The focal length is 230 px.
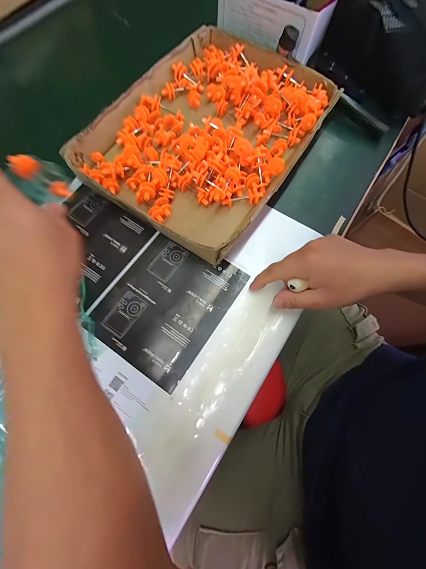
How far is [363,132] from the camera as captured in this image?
0.407 meters

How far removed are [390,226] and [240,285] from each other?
505 millimetres

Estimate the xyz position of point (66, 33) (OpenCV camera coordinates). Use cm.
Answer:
(-41.8, -71.5, 66.8)

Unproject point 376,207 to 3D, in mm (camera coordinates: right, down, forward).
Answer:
(400, -187, 573)

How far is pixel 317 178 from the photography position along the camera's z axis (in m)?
0.381

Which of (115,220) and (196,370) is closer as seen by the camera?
(196,370)

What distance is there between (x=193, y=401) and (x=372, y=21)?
64.1 cm

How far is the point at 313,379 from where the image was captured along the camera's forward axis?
1.327ft

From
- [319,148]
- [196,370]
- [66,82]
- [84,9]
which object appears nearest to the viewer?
[196,370]

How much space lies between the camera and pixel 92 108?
2.784ft

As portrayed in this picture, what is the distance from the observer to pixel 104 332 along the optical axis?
0.976ft

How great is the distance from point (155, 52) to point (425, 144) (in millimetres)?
978

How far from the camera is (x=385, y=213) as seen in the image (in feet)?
1.871

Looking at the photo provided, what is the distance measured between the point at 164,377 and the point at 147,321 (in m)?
0.073

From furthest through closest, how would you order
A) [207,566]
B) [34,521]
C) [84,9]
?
[84,9] → [207,566] → [34,521]

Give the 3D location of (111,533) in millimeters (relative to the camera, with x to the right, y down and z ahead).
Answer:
(-55, 136, 128)

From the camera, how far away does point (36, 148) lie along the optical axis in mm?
895

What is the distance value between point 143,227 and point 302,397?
1.247ft

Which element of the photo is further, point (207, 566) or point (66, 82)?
point (66, 82)

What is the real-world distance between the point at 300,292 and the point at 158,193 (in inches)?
9.40

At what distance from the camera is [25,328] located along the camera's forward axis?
0.507 ft

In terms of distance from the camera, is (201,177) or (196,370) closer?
(196,370)

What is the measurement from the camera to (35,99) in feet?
2.579
